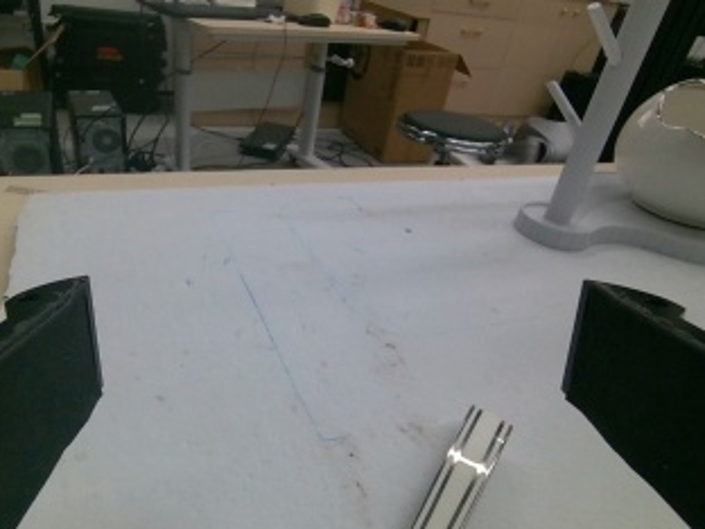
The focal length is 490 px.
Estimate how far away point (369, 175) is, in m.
0.499
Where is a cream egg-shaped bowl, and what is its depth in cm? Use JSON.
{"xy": [690, 139], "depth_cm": 37.1}
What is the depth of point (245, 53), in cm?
208.3
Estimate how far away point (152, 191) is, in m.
0.393
